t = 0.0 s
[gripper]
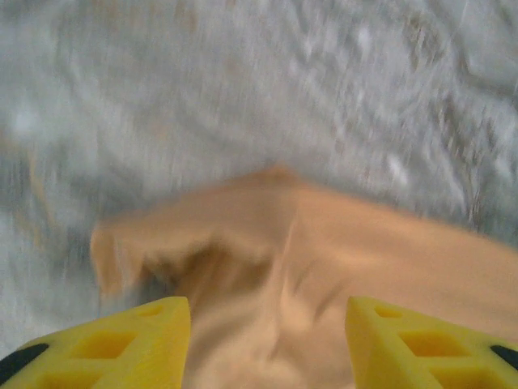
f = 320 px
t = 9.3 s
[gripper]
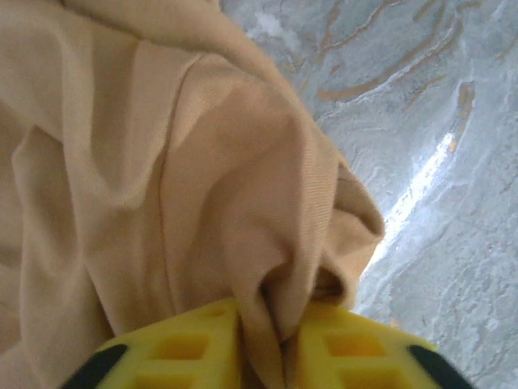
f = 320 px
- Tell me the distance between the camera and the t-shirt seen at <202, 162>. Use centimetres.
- 7.4 centimetres
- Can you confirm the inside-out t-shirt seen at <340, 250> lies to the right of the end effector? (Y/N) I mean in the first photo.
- Y
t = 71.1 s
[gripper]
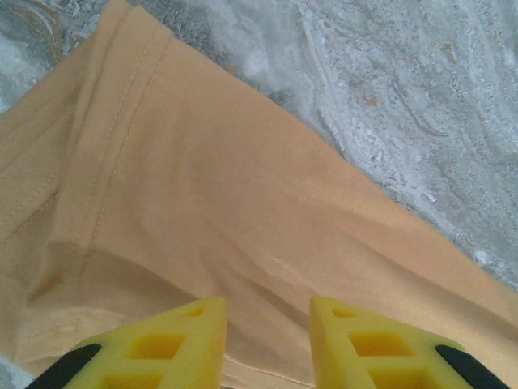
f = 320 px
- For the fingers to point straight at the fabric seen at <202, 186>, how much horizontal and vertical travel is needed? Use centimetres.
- left 3.0 centimetres, then up 1.1 centimetres
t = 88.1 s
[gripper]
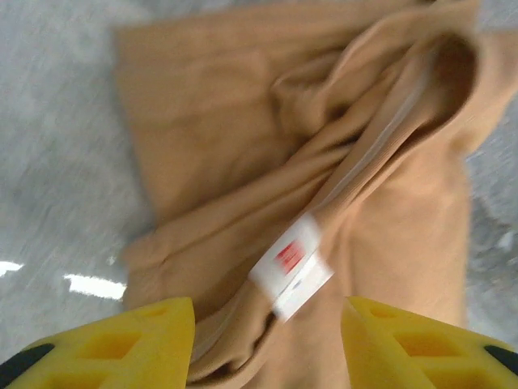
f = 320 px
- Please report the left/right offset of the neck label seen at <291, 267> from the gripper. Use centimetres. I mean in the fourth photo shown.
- right 0.9 centimetres
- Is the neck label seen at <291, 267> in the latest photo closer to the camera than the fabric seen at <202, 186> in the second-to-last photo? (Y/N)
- Y
